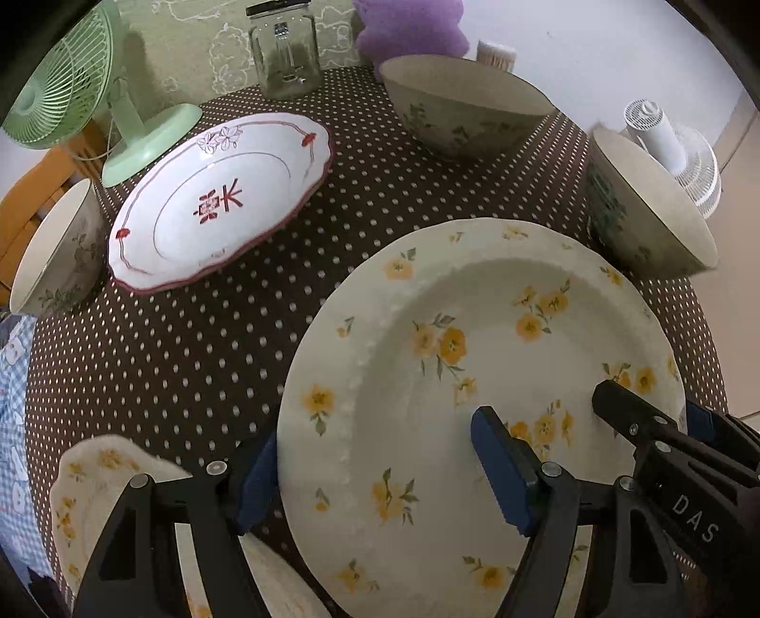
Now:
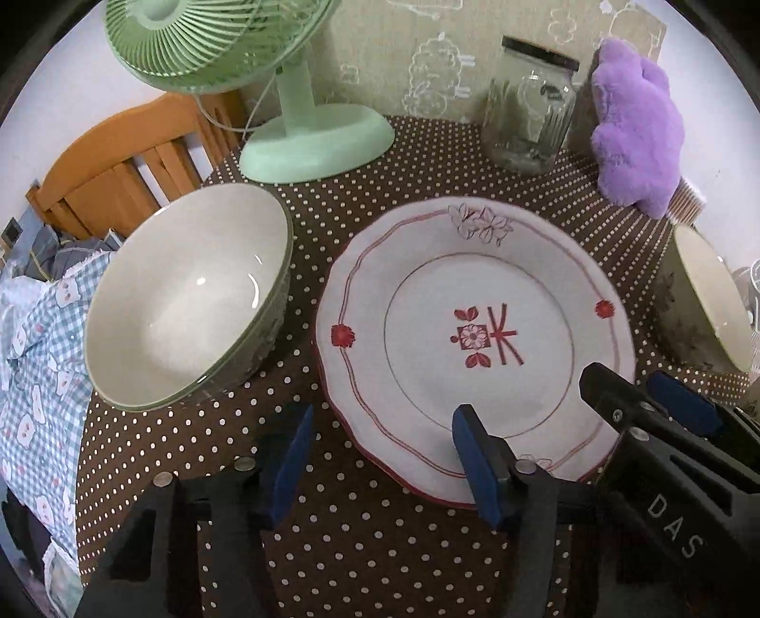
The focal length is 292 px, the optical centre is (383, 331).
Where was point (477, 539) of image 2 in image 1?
[210, 344]
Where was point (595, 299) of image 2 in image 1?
[302, 138]
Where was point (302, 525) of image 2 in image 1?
[113, 371]
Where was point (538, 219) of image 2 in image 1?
[262, 115]
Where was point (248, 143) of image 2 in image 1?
[105, 163]
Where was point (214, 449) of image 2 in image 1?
[79, 348]
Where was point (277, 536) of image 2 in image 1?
[102, 388]
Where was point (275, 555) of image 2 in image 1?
[102, 405]
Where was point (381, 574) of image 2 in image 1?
[151, 394]
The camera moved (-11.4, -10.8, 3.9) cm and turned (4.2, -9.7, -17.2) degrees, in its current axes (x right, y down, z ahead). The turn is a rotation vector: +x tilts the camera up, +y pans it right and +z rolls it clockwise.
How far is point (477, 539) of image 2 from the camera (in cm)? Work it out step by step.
Same point in image 1: (210, 344)
Lens distortion: too large to triangulate
Depth ≈ 11.1 cm
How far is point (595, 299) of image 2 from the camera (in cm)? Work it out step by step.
Same point in image 1: (302, 138)
Lens distortion: too large to triangulate
Depth ≈ 14.0 cm
